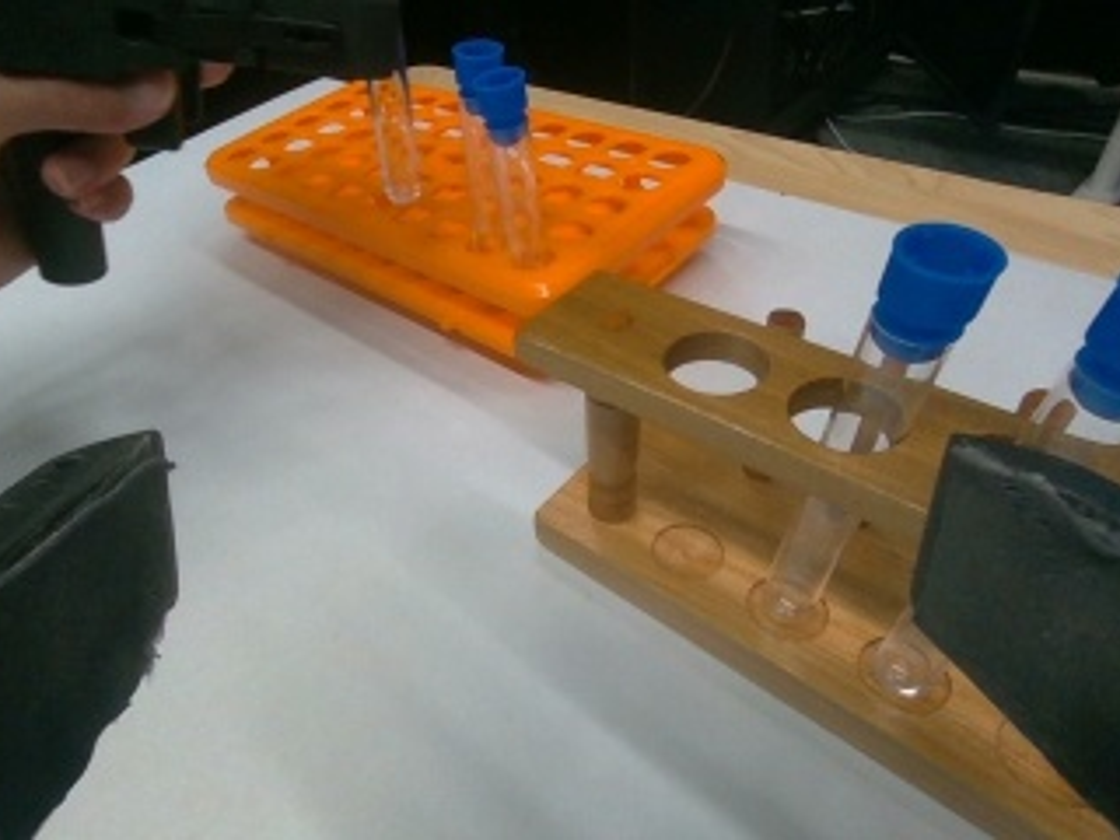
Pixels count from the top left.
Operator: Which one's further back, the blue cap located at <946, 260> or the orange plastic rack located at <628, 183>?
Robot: orange plastic rack
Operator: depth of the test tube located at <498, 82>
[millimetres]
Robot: 238
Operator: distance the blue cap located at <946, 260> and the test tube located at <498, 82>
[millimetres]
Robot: 155
